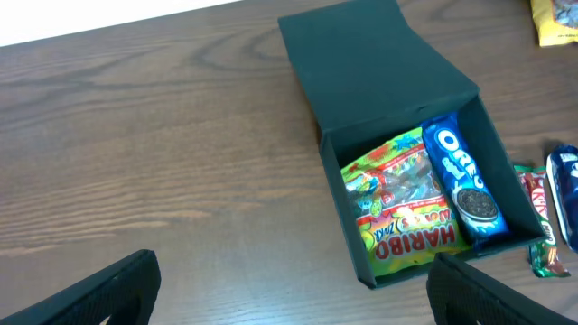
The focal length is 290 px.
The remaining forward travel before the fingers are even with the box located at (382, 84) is 32cm.
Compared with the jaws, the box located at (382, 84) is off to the right.
